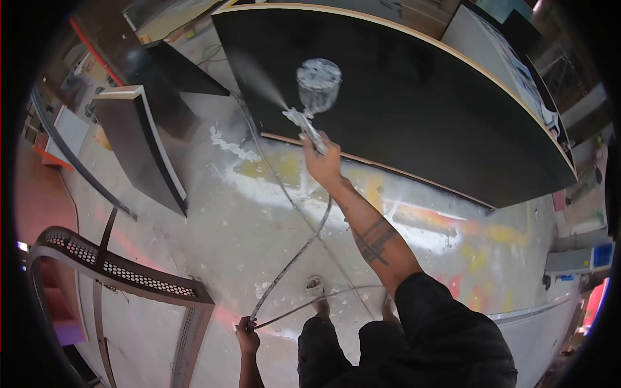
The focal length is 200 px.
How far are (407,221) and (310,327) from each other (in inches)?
35.56

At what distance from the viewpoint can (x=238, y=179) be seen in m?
1.233

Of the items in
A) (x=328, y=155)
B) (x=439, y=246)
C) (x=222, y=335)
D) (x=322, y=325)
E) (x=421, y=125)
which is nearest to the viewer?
(x=328, y=155)

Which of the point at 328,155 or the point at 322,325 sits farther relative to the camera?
the point at 322,325

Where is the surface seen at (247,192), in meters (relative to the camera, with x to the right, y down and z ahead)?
(-0.452, 0.005, 1.216)

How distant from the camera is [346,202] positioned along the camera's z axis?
0.416 metres

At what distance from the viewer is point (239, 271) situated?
1083mm

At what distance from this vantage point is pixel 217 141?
50.63 inches

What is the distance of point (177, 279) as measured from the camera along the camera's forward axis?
946 mm

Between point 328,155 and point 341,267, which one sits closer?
point 328,155

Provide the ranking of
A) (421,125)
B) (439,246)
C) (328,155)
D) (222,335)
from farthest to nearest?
(421,125) > (439,246) > (222,335) > (328,155)

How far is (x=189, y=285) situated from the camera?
0.952 metres

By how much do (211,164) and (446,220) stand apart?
1733 mm

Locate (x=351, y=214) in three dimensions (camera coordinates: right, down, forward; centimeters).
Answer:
(7.0, 5.0, 41.4)

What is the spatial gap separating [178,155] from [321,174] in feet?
4.413

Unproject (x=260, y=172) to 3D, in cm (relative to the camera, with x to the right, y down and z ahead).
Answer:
(-37.5, -11.9, 124.7)

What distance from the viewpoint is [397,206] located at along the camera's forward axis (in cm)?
122.2

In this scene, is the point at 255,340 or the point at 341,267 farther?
the point at 341,267

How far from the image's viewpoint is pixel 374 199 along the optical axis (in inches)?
48.74

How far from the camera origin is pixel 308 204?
1.204 metres

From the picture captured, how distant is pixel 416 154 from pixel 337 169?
6.524 feet

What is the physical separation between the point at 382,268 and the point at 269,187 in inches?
38.45

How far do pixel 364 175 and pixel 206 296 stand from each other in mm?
1244
